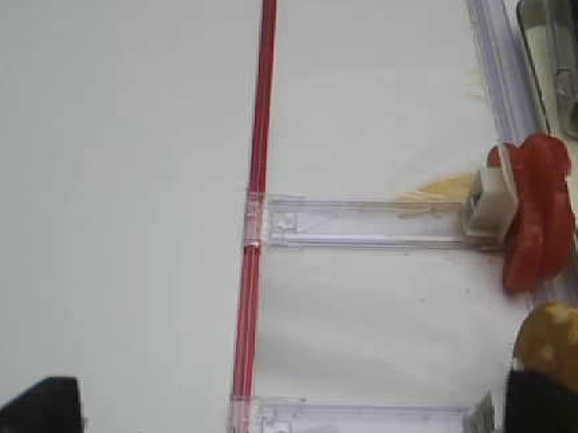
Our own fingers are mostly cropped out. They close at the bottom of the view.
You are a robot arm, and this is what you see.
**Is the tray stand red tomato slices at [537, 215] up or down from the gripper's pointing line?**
down

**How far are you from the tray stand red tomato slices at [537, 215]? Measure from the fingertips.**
27.8cm

